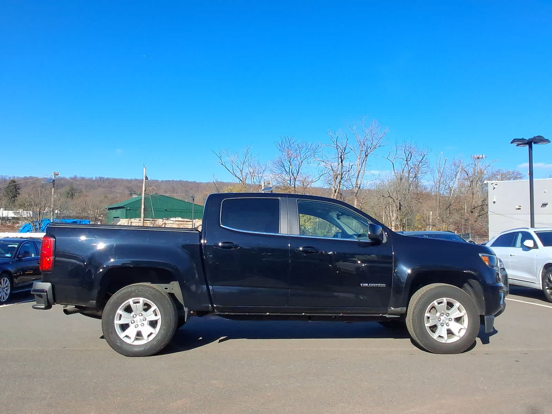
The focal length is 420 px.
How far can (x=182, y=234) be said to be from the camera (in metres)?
5.21

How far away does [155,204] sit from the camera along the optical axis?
64.3 meters

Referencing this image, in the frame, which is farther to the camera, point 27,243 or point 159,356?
point 27,243

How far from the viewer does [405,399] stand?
393cm

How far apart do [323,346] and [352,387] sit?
1.50 metres

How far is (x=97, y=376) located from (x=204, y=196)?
118ft

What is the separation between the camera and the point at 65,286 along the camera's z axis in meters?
5.06

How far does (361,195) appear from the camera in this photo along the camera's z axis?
38406mm

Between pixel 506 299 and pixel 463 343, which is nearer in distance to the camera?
pixel 463 343

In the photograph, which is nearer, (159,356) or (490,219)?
(159,356)

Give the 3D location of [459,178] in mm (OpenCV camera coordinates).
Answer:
(19619, -3008, 44906)

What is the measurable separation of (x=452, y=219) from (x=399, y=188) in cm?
820

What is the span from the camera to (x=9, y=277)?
8.95 meters

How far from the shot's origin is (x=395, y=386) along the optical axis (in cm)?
426

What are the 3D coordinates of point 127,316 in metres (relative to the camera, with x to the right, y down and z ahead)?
(-1.82, 1.33, 5.13)

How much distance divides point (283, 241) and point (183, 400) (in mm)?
2151

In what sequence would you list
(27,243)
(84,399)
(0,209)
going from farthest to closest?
(0,209) → (27,243) → (84,399)

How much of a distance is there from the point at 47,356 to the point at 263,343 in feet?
8.89

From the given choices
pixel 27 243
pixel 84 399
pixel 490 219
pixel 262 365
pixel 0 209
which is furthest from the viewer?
pixel 0 209

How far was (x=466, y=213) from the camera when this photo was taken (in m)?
43.8

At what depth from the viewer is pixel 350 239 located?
17.6 ft

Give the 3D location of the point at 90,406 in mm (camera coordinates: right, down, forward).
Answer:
(-1642, 1761, 3709)

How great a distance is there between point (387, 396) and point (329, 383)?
60 cm
